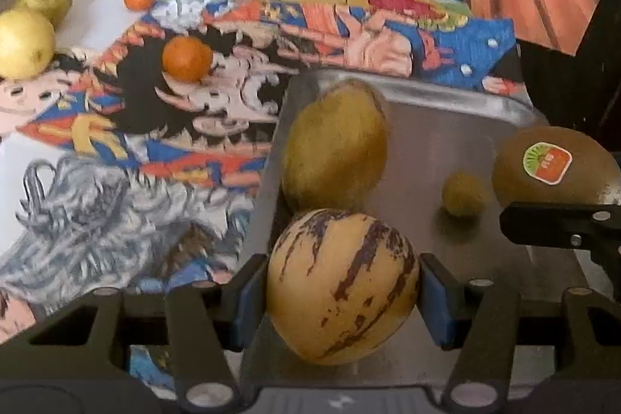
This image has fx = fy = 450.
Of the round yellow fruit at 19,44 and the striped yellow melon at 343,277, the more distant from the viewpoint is the round yellow fruit.
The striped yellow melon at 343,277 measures 4 cm across.
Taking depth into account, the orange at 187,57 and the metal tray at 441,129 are 19 cm apart.
